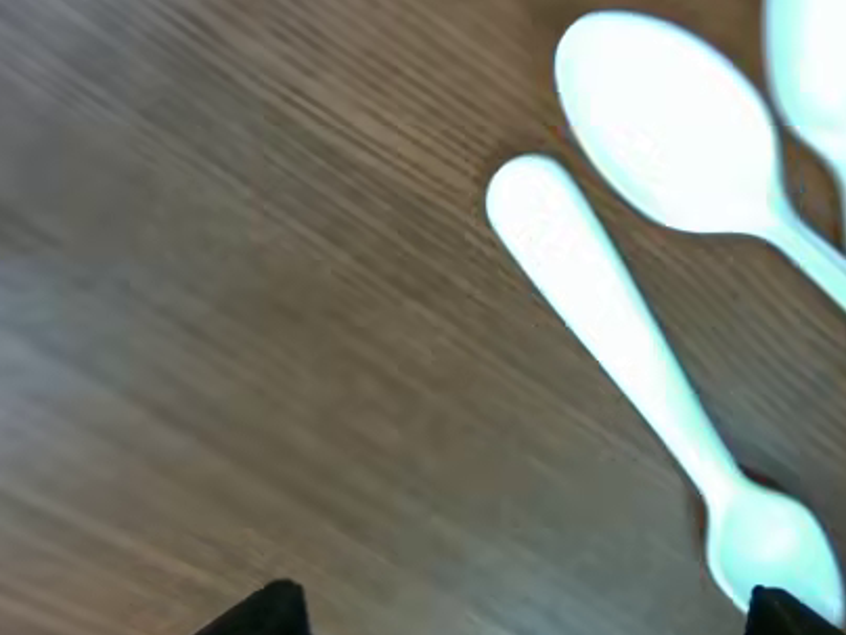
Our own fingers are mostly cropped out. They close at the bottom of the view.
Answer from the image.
Does the white spoon near (767, 545) lie closer than 3 in to the tips of the claw?
(A) Yes (B) No
B
